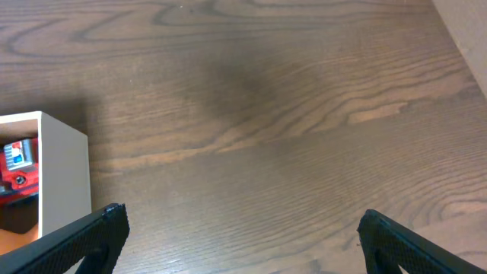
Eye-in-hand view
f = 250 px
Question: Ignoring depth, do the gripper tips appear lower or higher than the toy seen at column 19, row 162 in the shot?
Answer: lower

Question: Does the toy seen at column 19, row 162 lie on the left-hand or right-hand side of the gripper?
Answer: left

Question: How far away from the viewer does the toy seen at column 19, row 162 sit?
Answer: 269 millimeters

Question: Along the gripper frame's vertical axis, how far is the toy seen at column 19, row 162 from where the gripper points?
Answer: down: 67 millimeters

